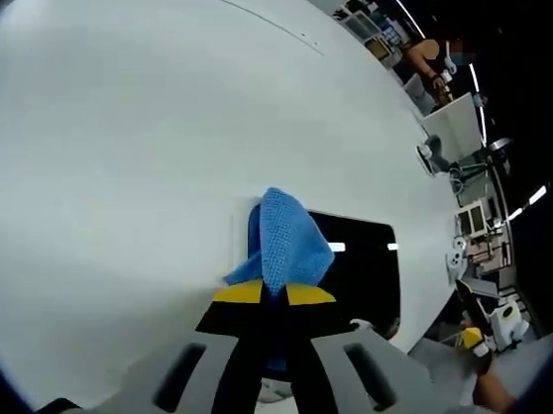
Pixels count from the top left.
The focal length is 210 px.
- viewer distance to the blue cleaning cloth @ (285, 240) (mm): 132
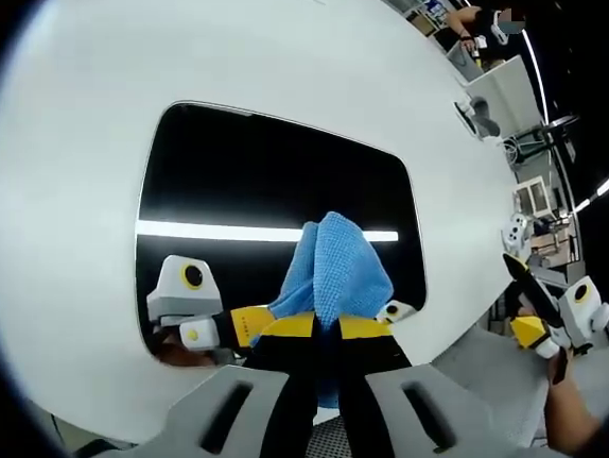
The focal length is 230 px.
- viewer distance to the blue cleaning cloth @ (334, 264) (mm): 130
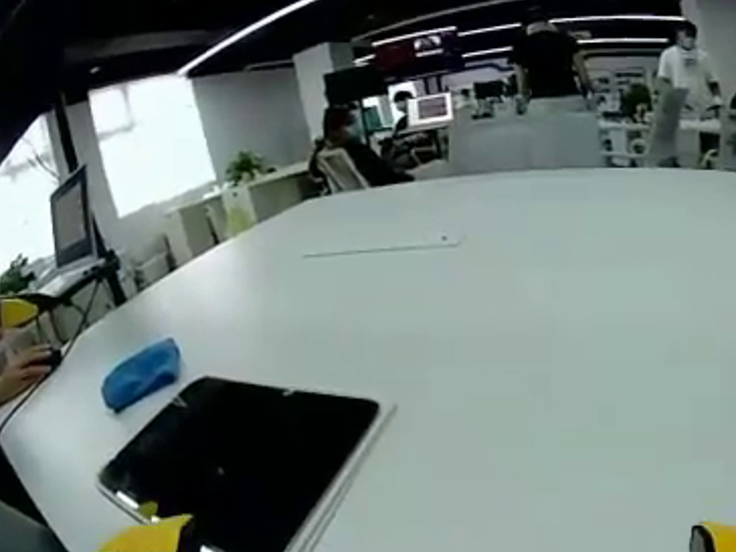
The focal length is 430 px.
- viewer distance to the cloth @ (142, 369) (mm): 414
